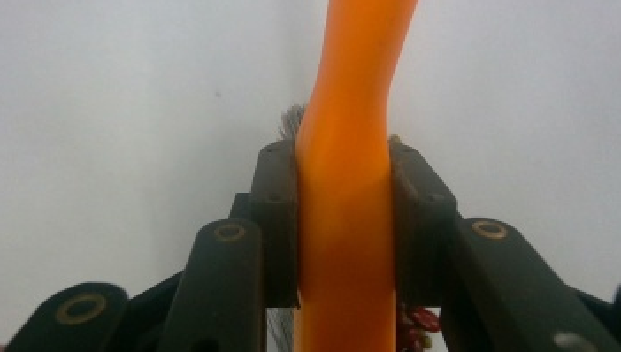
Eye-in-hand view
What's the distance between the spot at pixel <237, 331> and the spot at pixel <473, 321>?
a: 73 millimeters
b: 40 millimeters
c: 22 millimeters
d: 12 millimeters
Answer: b
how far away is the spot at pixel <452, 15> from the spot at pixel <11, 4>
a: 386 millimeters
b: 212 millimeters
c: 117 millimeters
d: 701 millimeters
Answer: b
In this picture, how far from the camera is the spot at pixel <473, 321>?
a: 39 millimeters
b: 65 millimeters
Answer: b
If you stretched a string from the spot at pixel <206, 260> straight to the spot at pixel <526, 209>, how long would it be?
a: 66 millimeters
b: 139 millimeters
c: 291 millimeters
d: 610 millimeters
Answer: b
